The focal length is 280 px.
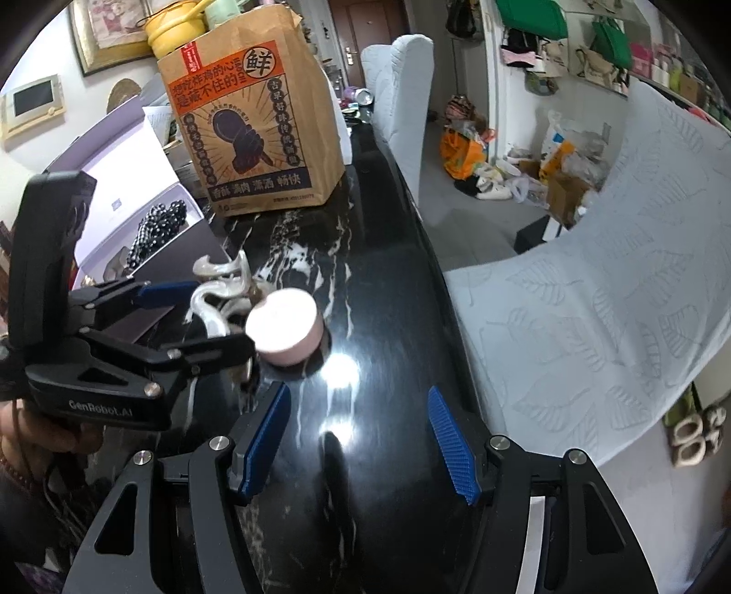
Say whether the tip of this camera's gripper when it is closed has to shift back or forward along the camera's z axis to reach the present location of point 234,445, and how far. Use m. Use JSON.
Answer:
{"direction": "back", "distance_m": 0.056}

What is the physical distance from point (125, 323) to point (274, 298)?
175 millimetres

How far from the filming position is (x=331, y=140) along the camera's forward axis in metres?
0.274

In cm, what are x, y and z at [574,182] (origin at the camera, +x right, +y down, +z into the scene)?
(118.1, -71.6, 109.0)

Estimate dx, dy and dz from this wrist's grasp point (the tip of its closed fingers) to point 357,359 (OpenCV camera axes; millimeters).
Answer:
(-3, -7, 43)

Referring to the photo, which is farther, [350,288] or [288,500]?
[350,288]

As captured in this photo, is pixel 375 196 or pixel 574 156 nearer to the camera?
pixel 375 196

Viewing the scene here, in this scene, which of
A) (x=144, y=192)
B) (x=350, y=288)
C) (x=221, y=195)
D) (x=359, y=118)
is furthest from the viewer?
(x=359, y=118)

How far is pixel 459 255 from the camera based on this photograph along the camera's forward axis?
122.9 centimetres

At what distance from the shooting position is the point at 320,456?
13.8 cm

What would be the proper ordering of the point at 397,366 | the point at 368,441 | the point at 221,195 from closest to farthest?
1. the point at 368,441
2. the point at 397,366
3. the point at 221,195

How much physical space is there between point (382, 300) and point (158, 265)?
0.203m

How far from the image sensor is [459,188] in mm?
1589

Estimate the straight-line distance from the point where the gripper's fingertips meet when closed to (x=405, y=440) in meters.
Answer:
0.039

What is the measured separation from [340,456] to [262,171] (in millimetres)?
279

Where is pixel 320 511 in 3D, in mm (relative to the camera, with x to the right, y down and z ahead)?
(-20, 103, 118)

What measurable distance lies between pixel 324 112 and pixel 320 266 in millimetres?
177

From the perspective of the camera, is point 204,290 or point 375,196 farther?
point 375,196

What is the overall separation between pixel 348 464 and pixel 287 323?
0.091 metres

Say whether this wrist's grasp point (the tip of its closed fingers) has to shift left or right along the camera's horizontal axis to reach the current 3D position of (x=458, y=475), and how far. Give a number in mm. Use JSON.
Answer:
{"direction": "right", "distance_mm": 30}

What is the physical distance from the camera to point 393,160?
0.351m

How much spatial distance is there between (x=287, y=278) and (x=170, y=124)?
1.914 feet

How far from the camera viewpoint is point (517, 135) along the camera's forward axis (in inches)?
55.42

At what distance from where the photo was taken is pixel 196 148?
0.244 metres

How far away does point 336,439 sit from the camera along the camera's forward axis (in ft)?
0.467

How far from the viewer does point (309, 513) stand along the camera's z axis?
0.386 feet

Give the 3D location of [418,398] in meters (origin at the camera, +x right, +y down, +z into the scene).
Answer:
(0.033, 0.048, 0.150)
